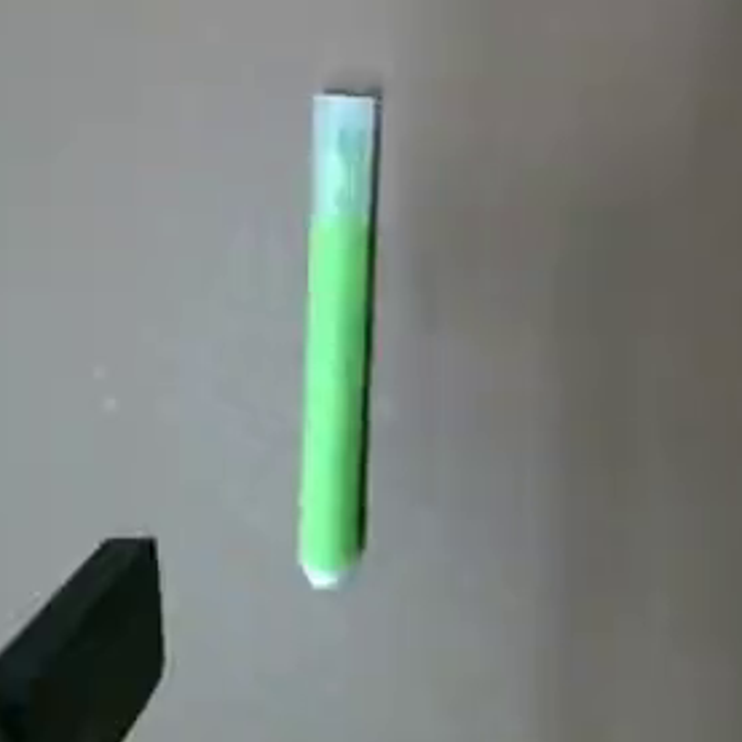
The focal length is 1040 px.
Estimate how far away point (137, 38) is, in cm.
26.4
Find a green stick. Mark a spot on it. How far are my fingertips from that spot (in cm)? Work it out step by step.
Where the fingertips would meet: pixel (472, 558), depth ≈ 15.6 cm
Green stick: pixel (346, 119), depth ≈ 26.3 cm
Forward = object depth - fingertip depth = 26.3 - 15.6 = 10.7 cm
Right of the fingertips ≈ -3.7 cm
Down from the fingertips ≈ -7.6 cm
Total distance = √(forward² + right² + down²) = √(10.7² + (-3.7)² + (-7.6)²) = 13.6 cm
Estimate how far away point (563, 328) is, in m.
0.27
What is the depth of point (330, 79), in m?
0.26
